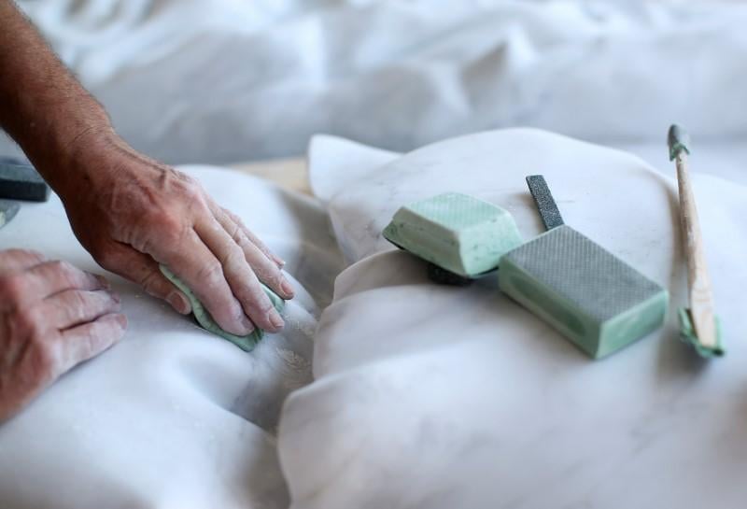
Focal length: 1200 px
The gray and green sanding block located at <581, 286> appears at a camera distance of 68 cm.
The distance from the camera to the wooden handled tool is 74 cm.
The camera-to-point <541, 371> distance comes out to 68 cm.
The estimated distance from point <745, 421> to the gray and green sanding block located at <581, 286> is 12 cm.
